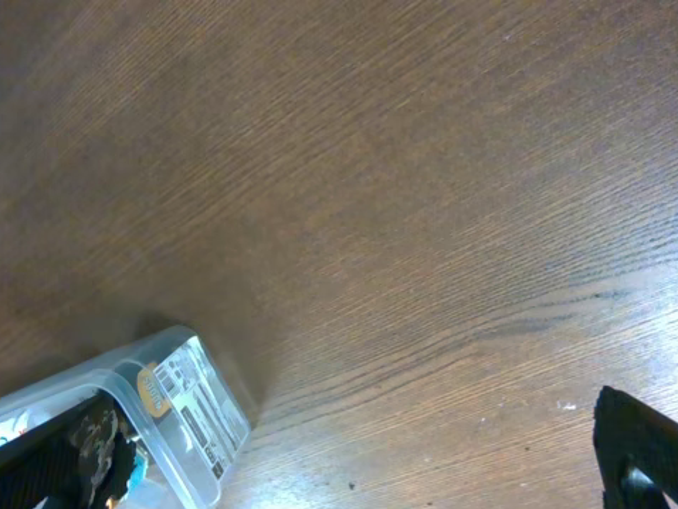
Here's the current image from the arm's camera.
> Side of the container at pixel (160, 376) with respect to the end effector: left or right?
Left!
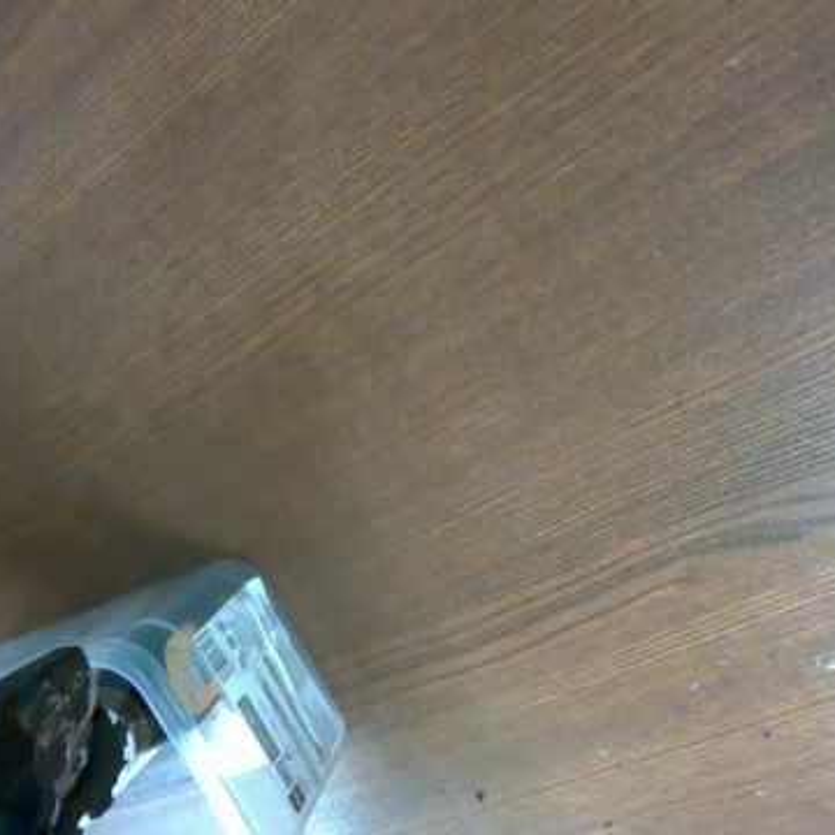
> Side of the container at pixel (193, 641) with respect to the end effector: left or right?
Left!
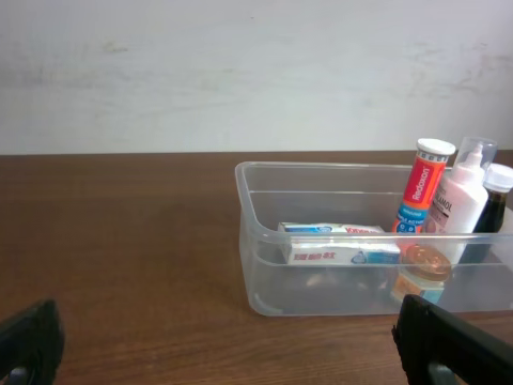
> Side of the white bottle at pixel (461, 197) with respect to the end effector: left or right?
Right!
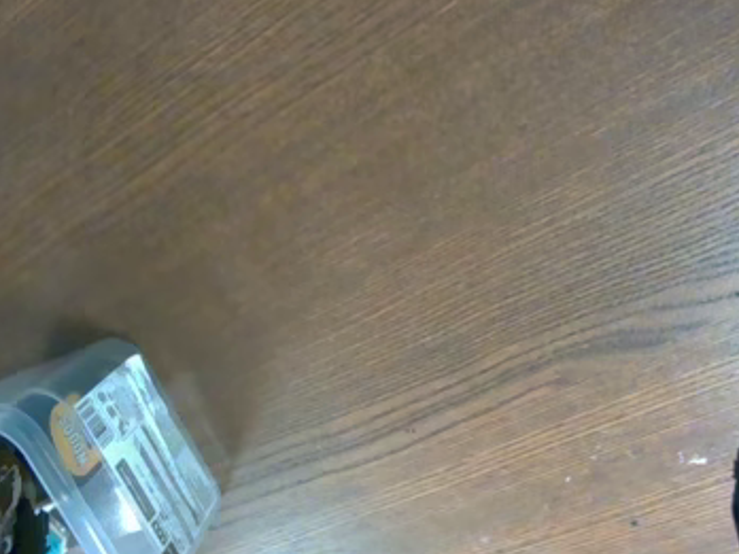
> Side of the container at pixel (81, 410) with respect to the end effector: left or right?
Left!
